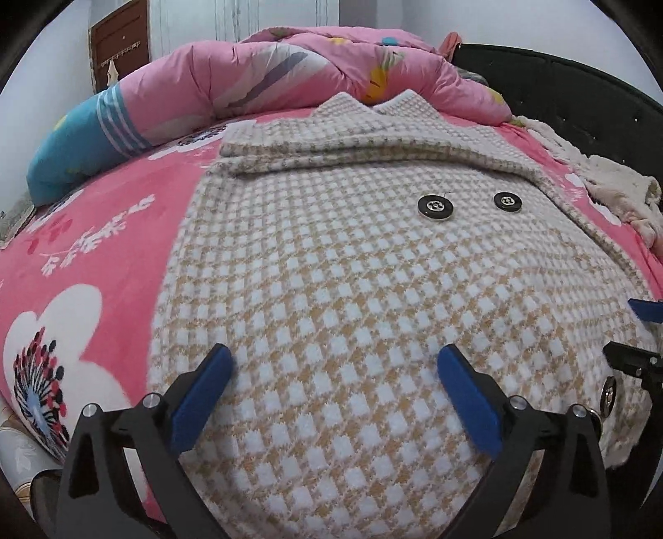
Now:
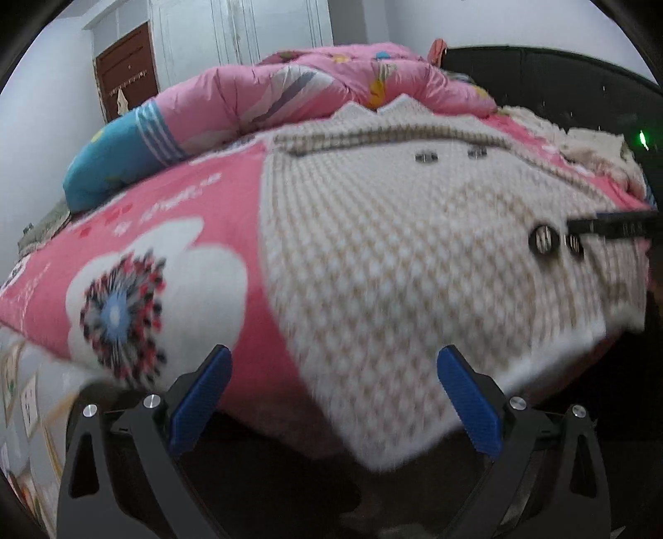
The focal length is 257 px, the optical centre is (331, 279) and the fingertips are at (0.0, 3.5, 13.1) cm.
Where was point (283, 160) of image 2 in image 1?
[221, 189]
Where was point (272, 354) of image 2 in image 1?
out of view
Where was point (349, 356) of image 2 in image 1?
out of view
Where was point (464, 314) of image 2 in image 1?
out of view
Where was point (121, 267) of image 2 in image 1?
[33, 352]
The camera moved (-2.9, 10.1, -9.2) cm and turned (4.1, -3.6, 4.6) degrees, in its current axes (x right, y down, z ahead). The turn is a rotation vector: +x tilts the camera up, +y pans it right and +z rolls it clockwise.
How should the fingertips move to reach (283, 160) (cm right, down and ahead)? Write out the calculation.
Match in image 1: (221, 189)
Lens distortion: too large to triangulate
Estimated depth ≈ 30.2 cm
Right of the camera ≈ -6.2 cm
Down from the camera ≈ -15.3 cm
From the fingertips = (right, down, depth) − fingertips = (-6.2, -15.3, 30.2) − (0.0, 3.5, 13.1) = (-6.2, -18.8, 17.1) cm
Between the fingers? no
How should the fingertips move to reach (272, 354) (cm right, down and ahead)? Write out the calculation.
Match in image 1: out of view, so can't triangulate
Estimated depth ≈ 15.1 cm
Right of the camera ≈ -3.7 cm
Down from the camera ≈ 4.6 cm
From the fingertips = (right, down, depth) − fingertips = (-3.7, 4.6, 15.1) − (0.0, 3.5, 13.1) = (-3.7, 1.1, 2.0) cm
Between the fingers? no
